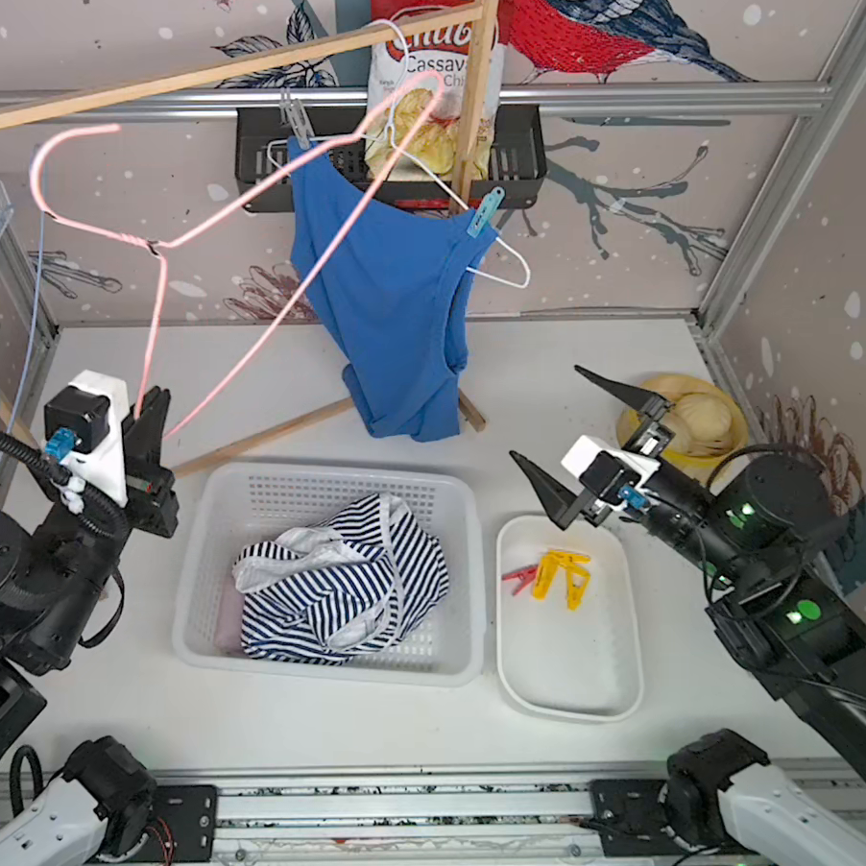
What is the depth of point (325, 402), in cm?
111.5
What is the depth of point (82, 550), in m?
0.46
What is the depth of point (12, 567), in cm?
37.4
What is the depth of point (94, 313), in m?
1.26
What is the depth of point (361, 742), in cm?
80.1
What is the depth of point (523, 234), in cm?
118.5
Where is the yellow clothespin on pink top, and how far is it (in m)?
(577, 576), 0.934 m
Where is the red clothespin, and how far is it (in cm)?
(523, 577), 92.2 cm
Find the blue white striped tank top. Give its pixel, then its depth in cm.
(355, 586), 77.7 cm
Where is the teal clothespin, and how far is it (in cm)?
(486, 208), 70.9 cm
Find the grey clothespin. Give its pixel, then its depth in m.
(304, 132), 0.817 m
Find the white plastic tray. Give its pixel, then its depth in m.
(585, 661), 0.864 m
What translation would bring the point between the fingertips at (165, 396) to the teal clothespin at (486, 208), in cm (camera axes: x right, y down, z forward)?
28.7, -18.8, 15.1
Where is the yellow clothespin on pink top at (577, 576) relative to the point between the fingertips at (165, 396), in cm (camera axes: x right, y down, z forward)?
45.6, 24.9, 37.7
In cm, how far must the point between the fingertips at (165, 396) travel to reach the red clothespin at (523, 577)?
58.2
